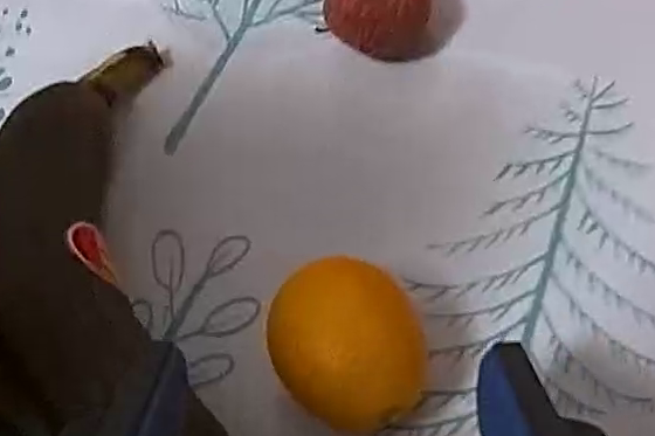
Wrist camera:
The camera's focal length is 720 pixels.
If a banner gradually covered the image from the top down, which of the small red fruit at pixel (377,2) or the yellow round fruit at pixel (344,336) would be hidden first?
A) the small red fruit B) the yellow round fruit
A)
Scanning upward from the bottom edge of the image, which of the small red fruit at pixel (377,2) or the yellow round fruit at pixel (344,336) do you hit last?
A) the small red fruit B) the yellow round fruit
A)
